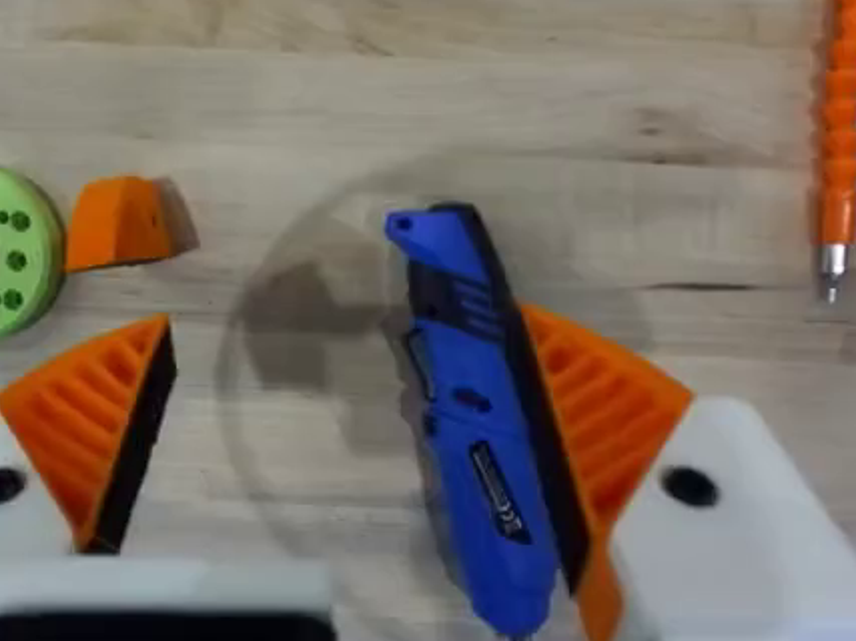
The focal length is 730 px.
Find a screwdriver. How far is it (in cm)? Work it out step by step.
Location: (476, 425)
Opposite edges: (436, 207), (540, 625)
Span in the image = √((540 − 436)² + (625 − 207)²) = 431 px
Actual span ≈ 19.7 cm
Depth = focal length × actual span ÷ span in the image = 730 × 19.7 ÷ 431 = 33.4 cm
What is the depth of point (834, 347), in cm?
35.7
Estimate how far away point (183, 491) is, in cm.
38.0
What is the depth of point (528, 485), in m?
0.330
